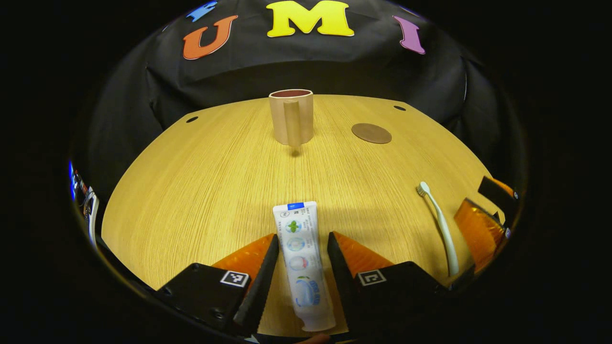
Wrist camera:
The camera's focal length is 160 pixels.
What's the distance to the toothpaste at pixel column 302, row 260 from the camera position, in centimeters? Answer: Approximately 11.9 centimeters.
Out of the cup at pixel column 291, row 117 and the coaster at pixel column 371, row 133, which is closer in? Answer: That would be the cup.
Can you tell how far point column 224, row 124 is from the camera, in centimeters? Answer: The depth is 35.7 centimeters.
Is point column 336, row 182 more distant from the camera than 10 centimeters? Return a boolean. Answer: True
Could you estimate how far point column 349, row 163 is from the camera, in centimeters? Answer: About 22.6 centimeters.
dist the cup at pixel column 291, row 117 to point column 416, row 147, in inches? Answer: It's about 10.3 inches.
